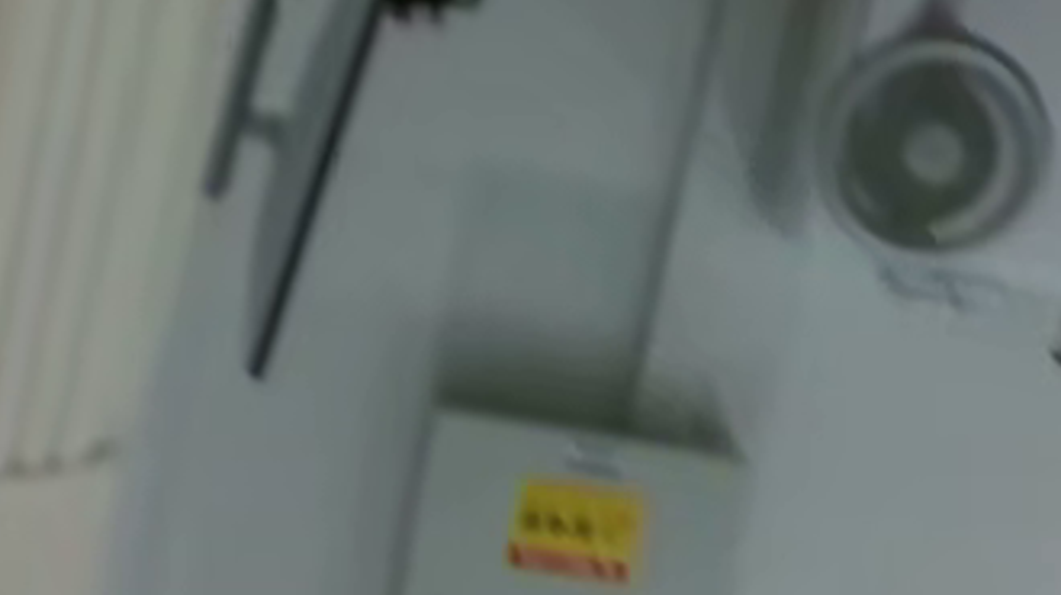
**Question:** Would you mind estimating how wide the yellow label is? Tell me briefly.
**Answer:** I'd say 0.5 ft.

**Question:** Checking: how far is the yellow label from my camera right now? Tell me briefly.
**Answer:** Looks like 8.3 ft.

